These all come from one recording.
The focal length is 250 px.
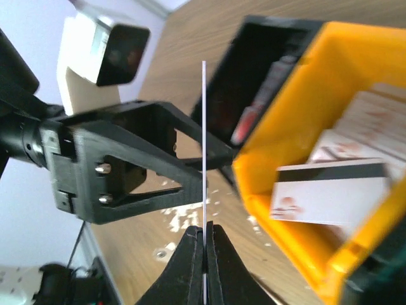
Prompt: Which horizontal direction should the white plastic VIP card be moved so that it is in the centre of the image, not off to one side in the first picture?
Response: Left.

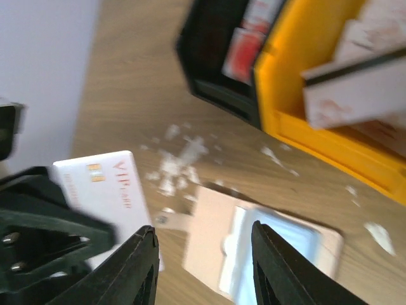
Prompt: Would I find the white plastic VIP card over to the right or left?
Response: Left.

